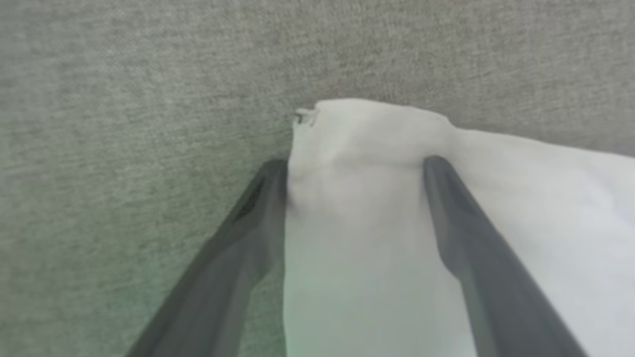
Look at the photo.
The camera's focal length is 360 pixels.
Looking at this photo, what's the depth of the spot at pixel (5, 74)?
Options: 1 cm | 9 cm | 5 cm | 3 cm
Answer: 9 cm
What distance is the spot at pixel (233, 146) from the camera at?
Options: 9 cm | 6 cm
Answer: 9 cm
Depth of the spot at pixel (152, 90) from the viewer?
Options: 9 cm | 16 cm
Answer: 9 cm
